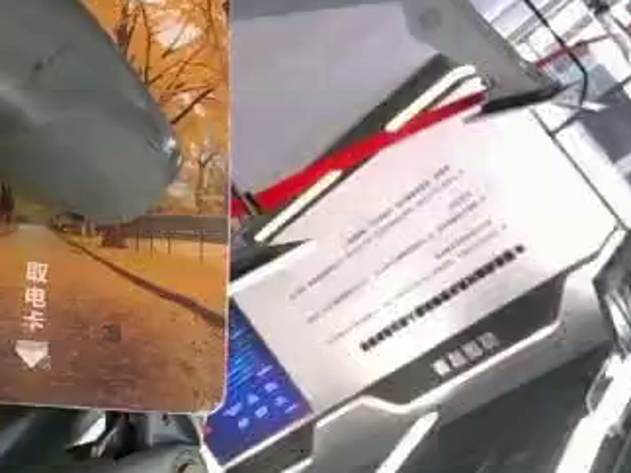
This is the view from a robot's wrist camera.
What's the distance to the point at (340, 298) from the camera position in feet?
About 20.9 ft.

What distance separates the point at (506, 208) from the point at (471, 253) in feet?
I'd say 1.3 ft.

From the camera's point of view, is the point at (508, 190) or the point at (440, 24) farther away?
The point at (508, 190) is further away.

Looking at this photo, what's the depth of the point at (471, 253) in feet?
About 20.6 ft from the camera.

what is distance of the point at (352, 239) to the camera
(Unit: feet)
About 21.2 ft from the camera.

